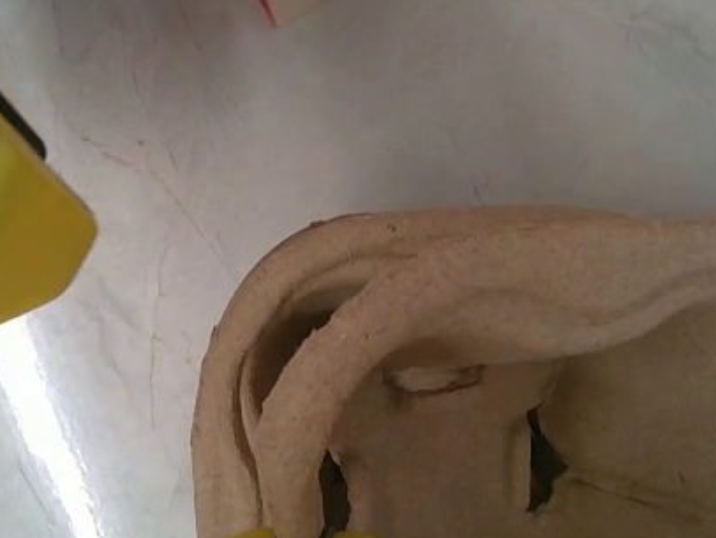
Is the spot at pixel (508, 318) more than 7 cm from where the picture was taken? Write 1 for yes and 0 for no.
1
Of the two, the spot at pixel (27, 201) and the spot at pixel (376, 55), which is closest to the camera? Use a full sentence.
Looking at the spot at pixel (27, 201) and the spot at pixel (376, 55), the camera sits closer to the spot at pixel (27, 201).
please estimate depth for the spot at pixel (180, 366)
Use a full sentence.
The range from the camera to the spot at pixel (180, 366) is 22.6 cm.
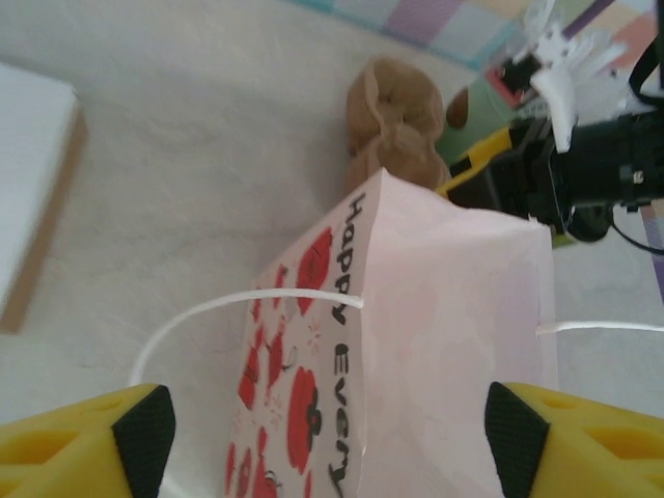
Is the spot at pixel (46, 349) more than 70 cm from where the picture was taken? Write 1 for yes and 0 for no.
0
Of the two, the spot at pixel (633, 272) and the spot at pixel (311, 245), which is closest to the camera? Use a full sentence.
Looking at the spot at pixel (633, 272) and the spot at pixel (311, 245), the camera sits closer to the spot at pixel (311, 245).
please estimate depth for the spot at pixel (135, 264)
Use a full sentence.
The range from the camera to the spot at pixel (135, 264) is 38.8 cm.
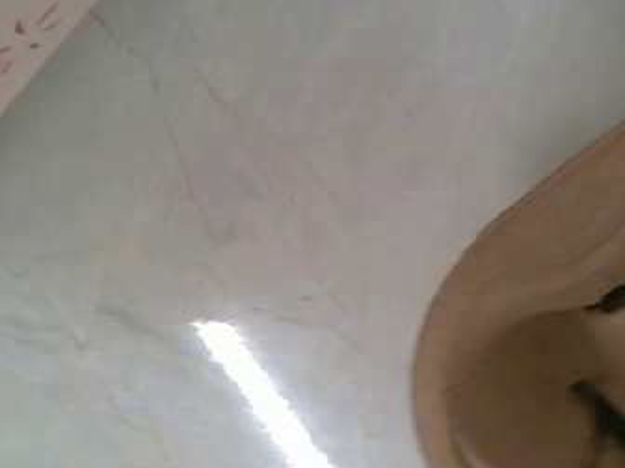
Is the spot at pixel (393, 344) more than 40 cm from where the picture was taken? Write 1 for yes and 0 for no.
0
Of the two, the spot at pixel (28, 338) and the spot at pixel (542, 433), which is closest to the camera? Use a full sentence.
Looking at the spot at pixel (28, 338) and the spot at pixel (542, 433), the camera sits closer to the spot at pixel (542, 433).
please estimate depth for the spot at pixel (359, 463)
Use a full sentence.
The range from the camera to the spot at pixel (359, 463) is 24.3 cm.
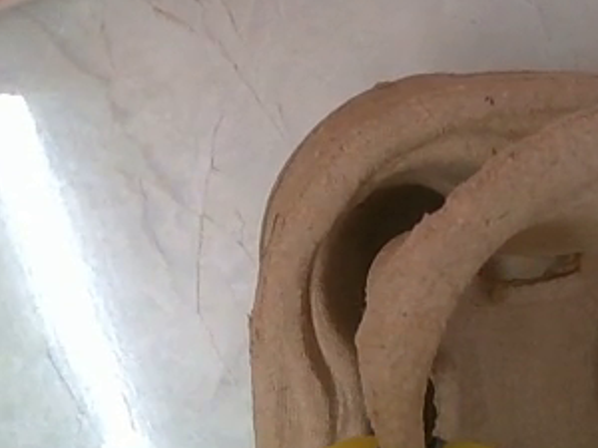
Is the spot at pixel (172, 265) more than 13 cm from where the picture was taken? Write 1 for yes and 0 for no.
1
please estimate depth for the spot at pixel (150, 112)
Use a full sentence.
The range from the camera to the spot at pixel (150, 112) is 23.8 cm.
